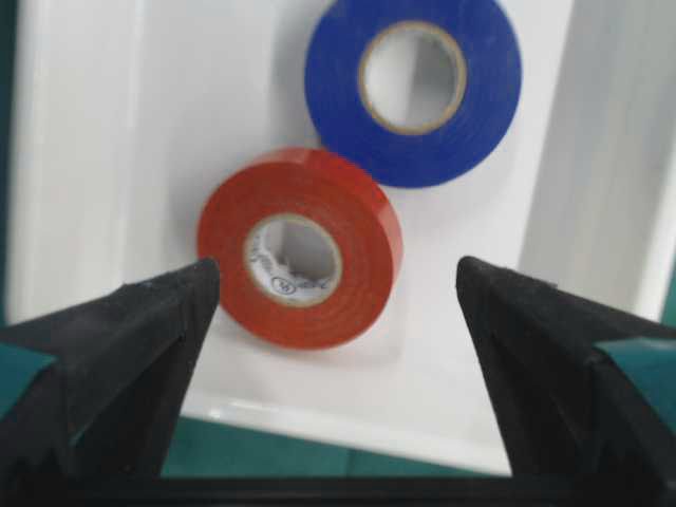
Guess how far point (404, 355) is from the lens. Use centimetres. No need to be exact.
27 centimetres.
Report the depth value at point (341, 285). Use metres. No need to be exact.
0.23 metres.
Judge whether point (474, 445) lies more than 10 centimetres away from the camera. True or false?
True.
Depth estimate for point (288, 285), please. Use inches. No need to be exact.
10 inches.
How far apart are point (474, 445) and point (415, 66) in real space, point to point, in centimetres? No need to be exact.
14 centimetres.
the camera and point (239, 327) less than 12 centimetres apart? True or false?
False.
